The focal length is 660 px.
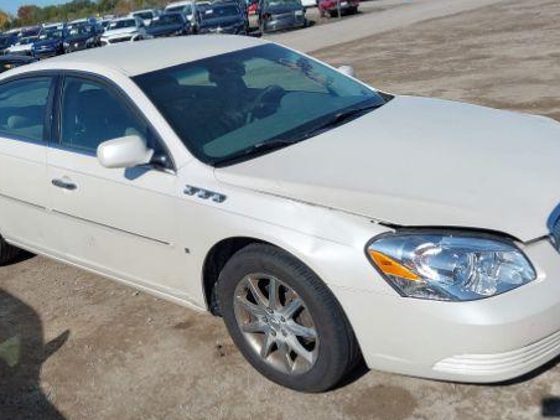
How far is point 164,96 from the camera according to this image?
3.62 metres

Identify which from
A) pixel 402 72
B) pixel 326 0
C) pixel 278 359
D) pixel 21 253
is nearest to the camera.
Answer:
pixel 278 359

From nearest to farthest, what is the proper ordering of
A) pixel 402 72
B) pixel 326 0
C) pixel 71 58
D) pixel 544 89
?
pixel 71 58, pixel 544 89, pixel 402 72, pixel 326 0

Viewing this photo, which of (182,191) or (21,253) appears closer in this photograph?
(182,191)

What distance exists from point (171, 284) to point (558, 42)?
1182 centimetres

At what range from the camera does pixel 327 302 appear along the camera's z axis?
2.81m

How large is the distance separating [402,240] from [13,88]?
122 inches

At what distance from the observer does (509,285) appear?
8.50ft

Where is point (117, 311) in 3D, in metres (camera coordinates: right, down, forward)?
(-1.03, 0.64, 4.16)

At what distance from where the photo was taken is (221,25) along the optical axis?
91.4 feet

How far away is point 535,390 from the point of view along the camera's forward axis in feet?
9.79

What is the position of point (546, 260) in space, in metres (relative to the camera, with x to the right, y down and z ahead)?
(1.04, 0.20, 2.66)

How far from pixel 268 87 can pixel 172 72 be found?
600 millimetres

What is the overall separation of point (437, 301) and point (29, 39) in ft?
105

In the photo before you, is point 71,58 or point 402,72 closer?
point 71,58

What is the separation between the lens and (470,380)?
8.72 ft

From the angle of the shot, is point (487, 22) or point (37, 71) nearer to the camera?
point (37, 71)

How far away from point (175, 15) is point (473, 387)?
27.0 metres

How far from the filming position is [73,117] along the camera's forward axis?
12.8 ft

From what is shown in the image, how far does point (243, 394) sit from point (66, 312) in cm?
160

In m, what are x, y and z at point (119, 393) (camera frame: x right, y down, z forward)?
(-0.81, 0.92, 3.33)

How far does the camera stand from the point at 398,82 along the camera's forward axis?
1106cm

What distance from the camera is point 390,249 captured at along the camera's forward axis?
8.74ft
